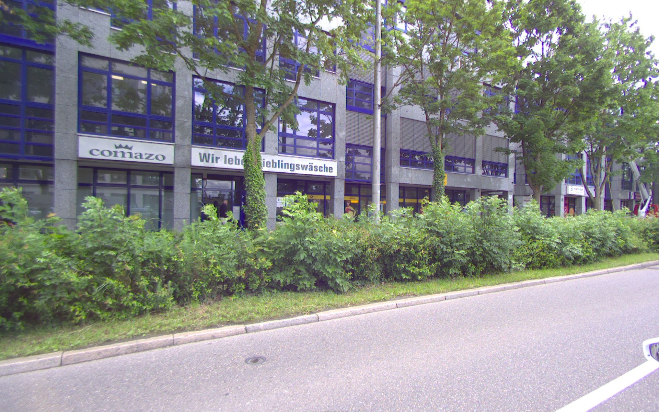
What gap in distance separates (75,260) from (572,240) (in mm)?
11399

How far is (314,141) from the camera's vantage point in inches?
663

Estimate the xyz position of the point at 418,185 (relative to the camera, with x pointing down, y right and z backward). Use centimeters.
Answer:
(-160, 615, -2412)

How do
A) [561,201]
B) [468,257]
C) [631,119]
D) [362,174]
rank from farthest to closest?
1. [561,201]
2. [631,119]
3. [362,174]
4. [468,257]

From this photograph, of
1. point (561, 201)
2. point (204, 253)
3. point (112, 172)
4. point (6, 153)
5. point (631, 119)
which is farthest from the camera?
point (561, 201)

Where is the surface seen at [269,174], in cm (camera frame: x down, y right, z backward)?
(-150, -289, -1558)

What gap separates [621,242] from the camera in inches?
483

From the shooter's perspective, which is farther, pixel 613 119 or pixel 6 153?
pixel 613 119

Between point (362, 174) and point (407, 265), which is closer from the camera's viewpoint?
point (407, 265)

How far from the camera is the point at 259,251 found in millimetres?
5773

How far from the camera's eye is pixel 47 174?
45.6ft

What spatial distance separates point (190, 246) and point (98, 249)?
1.10 metres

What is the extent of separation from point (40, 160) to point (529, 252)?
58.2 ft

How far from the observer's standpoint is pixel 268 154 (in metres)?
15.3

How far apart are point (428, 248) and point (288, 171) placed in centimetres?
1003

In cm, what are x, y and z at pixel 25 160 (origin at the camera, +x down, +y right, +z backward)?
(-179, -1197, -1320)

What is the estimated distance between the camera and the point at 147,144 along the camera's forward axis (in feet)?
42.1

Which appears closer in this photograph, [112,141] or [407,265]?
[407,265]

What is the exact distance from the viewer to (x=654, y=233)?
42.5ft

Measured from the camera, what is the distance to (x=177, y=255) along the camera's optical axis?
4.83 m

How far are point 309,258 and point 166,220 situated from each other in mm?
12829

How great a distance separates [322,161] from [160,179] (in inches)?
299

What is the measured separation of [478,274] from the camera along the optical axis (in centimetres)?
784
